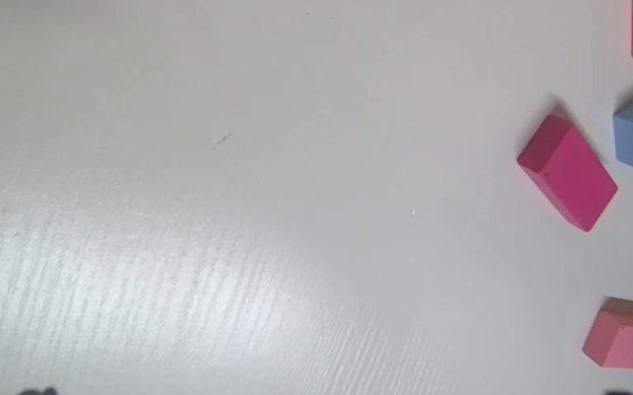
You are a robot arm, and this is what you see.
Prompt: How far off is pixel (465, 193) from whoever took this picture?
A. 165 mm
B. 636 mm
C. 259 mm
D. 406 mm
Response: C

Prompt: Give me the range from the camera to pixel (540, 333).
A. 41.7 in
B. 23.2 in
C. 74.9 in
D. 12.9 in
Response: D

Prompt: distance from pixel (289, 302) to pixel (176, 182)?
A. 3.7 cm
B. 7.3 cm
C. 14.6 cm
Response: B

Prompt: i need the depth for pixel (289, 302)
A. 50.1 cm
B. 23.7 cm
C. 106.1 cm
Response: B

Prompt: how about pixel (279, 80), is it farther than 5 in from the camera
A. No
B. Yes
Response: B

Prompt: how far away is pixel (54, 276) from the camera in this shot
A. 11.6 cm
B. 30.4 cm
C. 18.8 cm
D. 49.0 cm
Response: C

